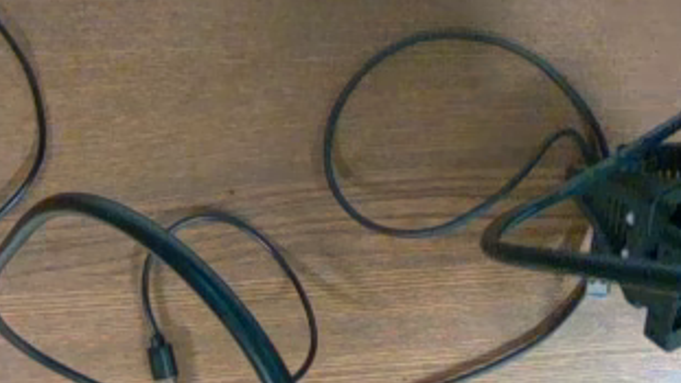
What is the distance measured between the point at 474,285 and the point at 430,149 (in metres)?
0.079

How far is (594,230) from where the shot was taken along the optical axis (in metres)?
0.370

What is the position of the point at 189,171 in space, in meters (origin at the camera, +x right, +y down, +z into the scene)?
(-0.079, -0.010, 0.373)

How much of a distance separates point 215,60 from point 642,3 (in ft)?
0.836

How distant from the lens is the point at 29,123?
1.190ft

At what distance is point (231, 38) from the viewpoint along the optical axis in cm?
38.7

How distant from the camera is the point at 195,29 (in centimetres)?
38.5

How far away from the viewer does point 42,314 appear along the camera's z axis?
0.350 meters

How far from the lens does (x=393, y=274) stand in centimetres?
38.3

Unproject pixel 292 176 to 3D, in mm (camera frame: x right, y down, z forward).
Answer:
(-26, -8, 382)

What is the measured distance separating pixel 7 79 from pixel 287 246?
167 mm

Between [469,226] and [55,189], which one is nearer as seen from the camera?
[55,189]

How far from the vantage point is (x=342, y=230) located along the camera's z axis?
1.253 ft

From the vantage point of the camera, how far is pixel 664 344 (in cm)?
31.0

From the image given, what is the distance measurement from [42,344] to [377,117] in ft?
0.692

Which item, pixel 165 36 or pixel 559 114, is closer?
pixel 165 36

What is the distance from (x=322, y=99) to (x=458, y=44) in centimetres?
8.5

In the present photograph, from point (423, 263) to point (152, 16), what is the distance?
196mm

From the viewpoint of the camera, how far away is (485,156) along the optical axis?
15.82 inches

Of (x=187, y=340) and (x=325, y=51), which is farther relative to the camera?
(x=325, y=51)

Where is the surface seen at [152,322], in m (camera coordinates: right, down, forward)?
(-0.096, 0.067, 0.358)
